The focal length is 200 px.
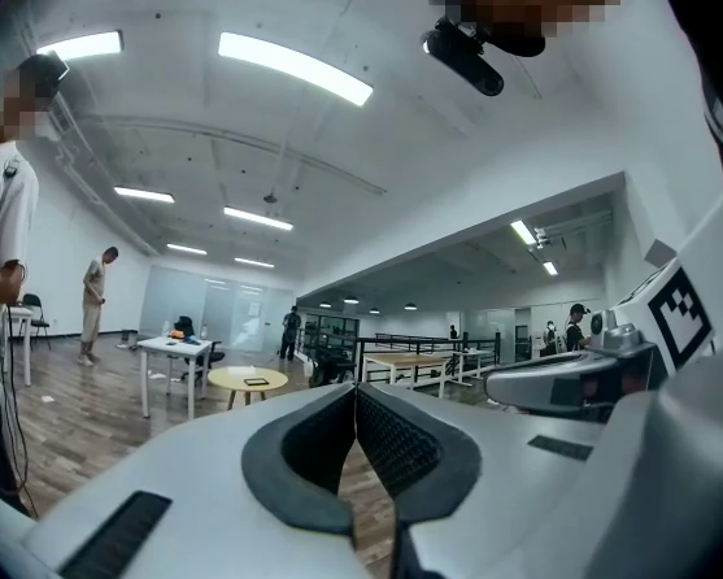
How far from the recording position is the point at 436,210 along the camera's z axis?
2102mm

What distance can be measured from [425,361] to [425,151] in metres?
2.987

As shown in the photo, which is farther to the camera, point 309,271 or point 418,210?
point 309,271

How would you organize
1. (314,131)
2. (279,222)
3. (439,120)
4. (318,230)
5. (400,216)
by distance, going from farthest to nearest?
(318,230) > (279,222) > (400,216) > (314,131) > (439,120)

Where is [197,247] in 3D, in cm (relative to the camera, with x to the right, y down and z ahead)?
(-525.0, -136.3, 510.1)

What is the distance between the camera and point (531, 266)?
4957 millimetres

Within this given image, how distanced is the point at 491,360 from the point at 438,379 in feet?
9.338

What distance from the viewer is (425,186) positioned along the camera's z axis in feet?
7.552

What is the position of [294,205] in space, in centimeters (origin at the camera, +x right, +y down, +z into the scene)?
(-148.3, -185.8, 399.0)

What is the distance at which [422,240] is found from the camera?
224.1cm

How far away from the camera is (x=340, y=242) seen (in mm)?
4310

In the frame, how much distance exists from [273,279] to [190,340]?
457.7cm

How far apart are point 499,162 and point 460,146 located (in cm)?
61.3

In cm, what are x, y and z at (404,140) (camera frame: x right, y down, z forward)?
(56.7, -192.1, 215.1)

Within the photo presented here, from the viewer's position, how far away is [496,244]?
173.15 inches

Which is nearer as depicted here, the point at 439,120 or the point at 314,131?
the point at 439,120

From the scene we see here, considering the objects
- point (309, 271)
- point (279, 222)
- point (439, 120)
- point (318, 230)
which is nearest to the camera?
point (439, 120)

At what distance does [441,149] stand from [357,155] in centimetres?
113.9

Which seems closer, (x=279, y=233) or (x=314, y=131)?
(x=314, y=131)

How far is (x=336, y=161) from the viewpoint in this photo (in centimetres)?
257.3

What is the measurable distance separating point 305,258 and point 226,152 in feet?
14.330

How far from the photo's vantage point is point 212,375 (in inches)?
44.73

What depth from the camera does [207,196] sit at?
350.9 centimetres
